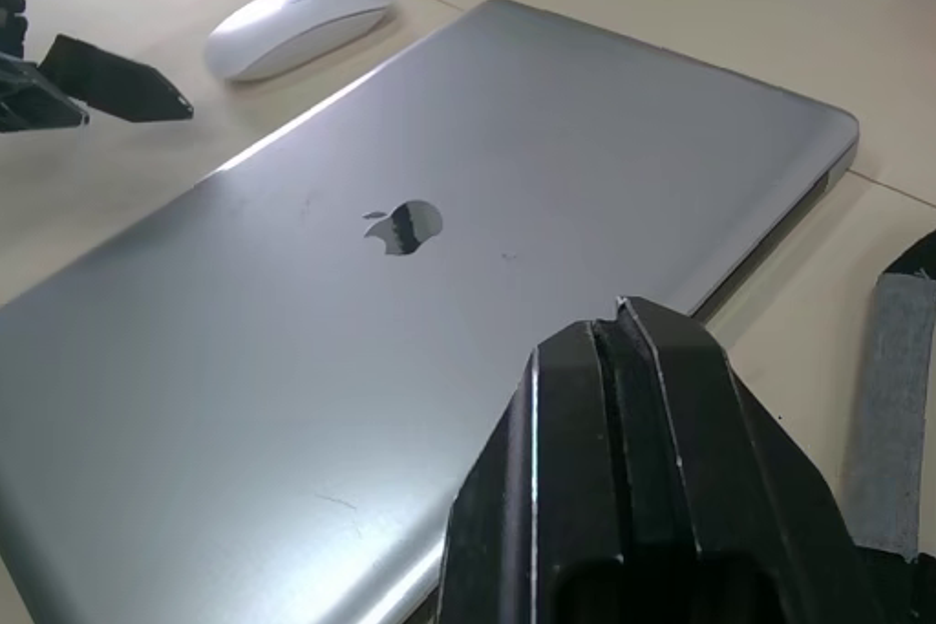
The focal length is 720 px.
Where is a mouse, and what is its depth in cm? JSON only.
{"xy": [302, 21], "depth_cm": 40.6}
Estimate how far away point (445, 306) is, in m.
0.26
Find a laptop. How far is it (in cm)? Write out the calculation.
Pixel: (225, 427)
Edge pixels: (22, 597), (801, 97)
Apparent span = sqrt((801 - 22)**2 + (597 - 97)**2) = 926 px
Physical span ~ 32.2 cm
Depth = focal length * physical span / apparent span = 720 * 32.2 / 926 = 25.0 cm
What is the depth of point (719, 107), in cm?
30.5
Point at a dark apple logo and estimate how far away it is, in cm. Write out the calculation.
Pixel: (412, 225)
Edge pixels: (376, 237), (441, 218)
Apparent span = sqrt((441 - 376)**2 + (237 - 218)**2) = 68 px
Physical span ~ 2.7 cm
Depth = focal length * physical span / apparent span = 720 * 2.7 / 68 = 28.6 cm
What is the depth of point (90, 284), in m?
0.29
